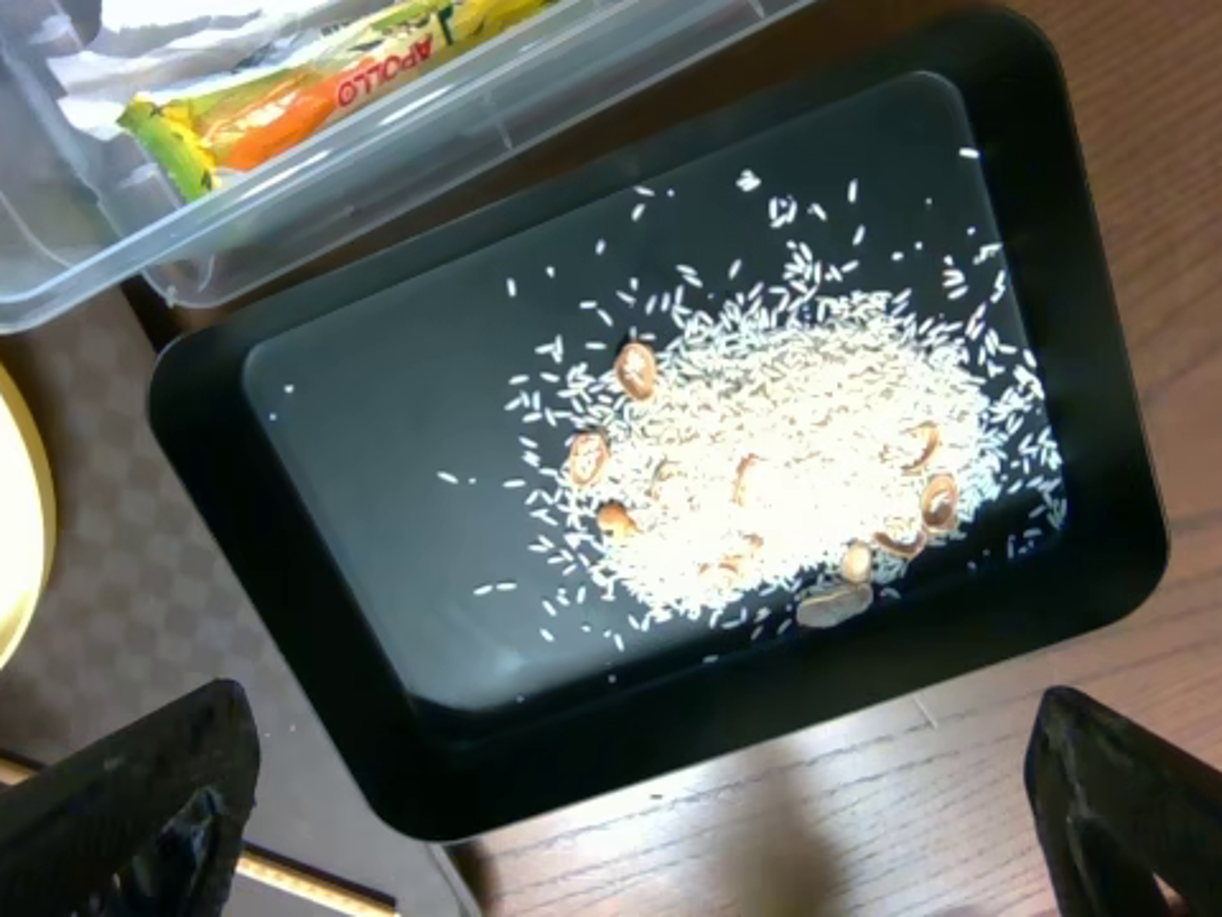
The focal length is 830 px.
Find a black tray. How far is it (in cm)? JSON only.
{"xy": [495, 724], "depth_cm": 31.4}
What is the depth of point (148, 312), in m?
0.270
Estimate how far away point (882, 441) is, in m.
0.278
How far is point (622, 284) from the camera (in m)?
0.266
